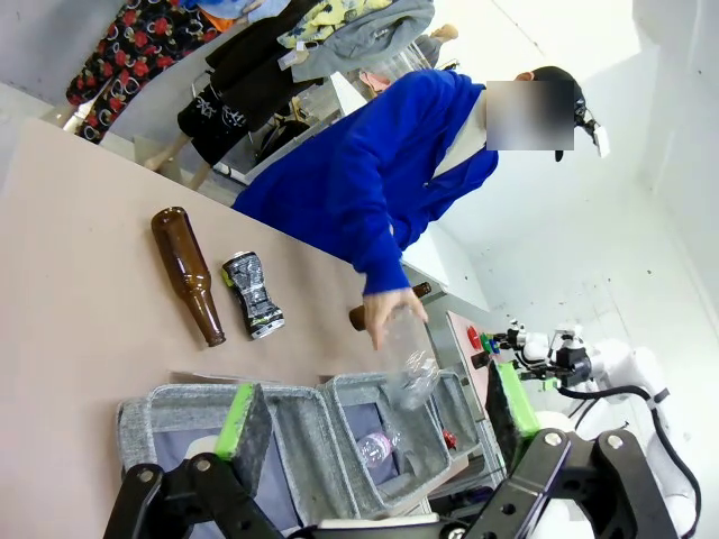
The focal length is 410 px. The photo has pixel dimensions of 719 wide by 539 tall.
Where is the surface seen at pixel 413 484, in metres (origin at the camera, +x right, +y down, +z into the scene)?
(0.102, 0.392, 0.693)

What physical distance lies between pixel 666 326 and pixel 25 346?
3.438 m

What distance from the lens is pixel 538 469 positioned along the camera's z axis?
83 millimetres

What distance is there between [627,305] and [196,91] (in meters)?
3.198

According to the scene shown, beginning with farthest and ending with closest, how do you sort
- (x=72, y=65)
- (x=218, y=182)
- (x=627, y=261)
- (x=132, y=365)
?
(x=627, y=261) > (x=218, y=182) > (x=72, y=65) > (x=132, y=365)

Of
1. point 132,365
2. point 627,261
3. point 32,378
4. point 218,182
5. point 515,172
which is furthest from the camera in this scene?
point 627,261

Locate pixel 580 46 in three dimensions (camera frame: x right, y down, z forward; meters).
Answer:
(1.125, -1.168, 1.631)

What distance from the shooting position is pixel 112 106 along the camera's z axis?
1.089 meters

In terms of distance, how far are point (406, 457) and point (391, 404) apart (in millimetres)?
116

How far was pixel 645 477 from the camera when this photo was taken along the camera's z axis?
7.3 centimetres

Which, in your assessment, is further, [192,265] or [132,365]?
[192,265]

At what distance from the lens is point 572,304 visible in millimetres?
2931

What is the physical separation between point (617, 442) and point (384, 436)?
741 millimetres

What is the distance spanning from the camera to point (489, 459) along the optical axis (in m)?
1.855

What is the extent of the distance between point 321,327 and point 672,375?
2.900 m

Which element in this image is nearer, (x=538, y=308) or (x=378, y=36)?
(x=378, y=36)

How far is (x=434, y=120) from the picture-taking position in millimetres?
851

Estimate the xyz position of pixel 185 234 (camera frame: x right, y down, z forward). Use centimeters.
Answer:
(-23.2, -5.5, 51.1)

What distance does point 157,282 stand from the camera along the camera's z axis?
1.623ft

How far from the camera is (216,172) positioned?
79.94 inches

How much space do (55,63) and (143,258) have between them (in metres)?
1.432

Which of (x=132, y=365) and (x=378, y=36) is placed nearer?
(x=132, y=365)

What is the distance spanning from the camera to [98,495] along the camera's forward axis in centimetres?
29.6
